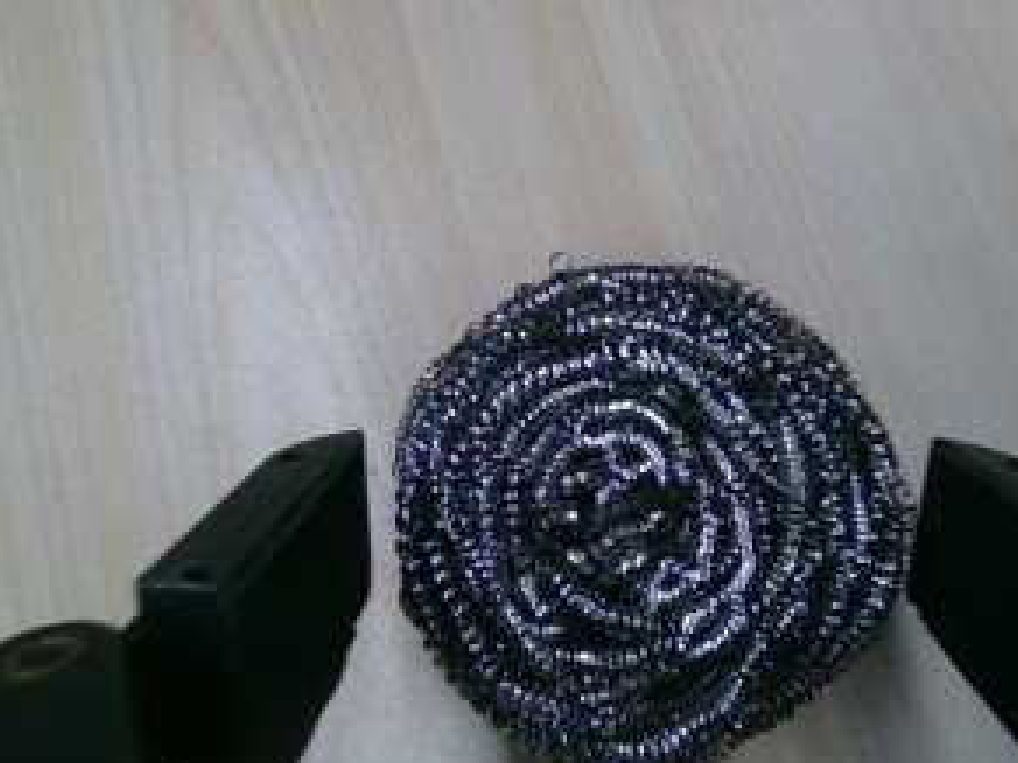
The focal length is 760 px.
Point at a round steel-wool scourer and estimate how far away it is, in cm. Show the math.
Location: (648, 526)
Edges: (444, 669), (835, 356)
Size in pixels = sqrt((835 - 444)**2 + (669 - 356)**2) = 501 px
True size ~ 5.7 cm
Depth = focal length * true size / size in pixels = 760 * 5.7 / 501 = 8.6 cm
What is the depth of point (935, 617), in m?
0.090
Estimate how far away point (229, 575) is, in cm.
6.2
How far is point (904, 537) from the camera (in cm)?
8.3
